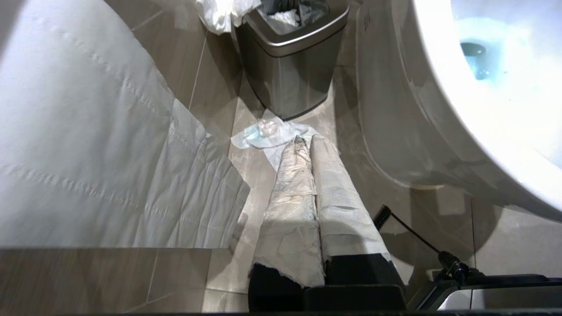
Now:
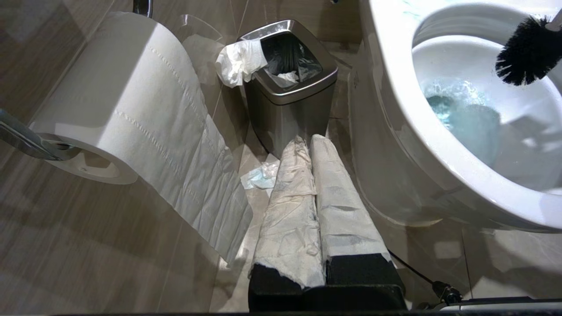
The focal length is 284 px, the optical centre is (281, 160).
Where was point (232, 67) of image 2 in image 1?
[217, 7]
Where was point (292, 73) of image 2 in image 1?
[292, 13]
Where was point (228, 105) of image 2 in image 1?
[216, 54]
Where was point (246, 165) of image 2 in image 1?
[241, 122]
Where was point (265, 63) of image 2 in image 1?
[258, 2]
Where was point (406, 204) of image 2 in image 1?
[417, 168]
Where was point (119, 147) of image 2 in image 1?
out of view
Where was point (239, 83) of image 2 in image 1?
[228, 29]
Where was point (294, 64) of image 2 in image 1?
[294, 1]
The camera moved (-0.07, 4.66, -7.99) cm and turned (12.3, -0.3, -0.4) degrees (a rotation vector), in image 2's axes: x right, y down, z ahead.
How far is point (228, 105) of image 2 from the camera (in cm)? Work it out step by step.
In image 1: (216, 54)
Lens distortion: small
Without the rotation = (216, 54) rotated by (-12.3, 0.3, 0.4) degrees = (222, 119)
Disparity in y = 119 - 105 = 14 px
Pixels from centre = 119 - 160 = -41 px
Depth = (focal length * move down - pixels from centre * move ahead) / disparity = (284 * 4.66 - (-41) * (-7.99)) / 14 = (1323.44 - 327.59) / 14 = 995.85 / 14 = 71.1 cm
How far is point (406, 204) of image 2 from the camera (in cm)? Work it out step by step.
In image 1: (417, 168)
Lens distortion: small
Without the rotation = (417, 168) rotated by (-12.3, 0.3, 0.4) degrees = (423, 231)
Disparity in y = 231 - 204 = 27 px
Pixels from centre = 231 - 160 = 71 px
Depth = (focal length * move down - pixels from centre * move ahead) / disparity = (284 * 4.66 - 71 * (-7.99)) / 27 = (1323.44 - (-567.29)) / 27 = 1890.73 / 27 = 70.0 cm
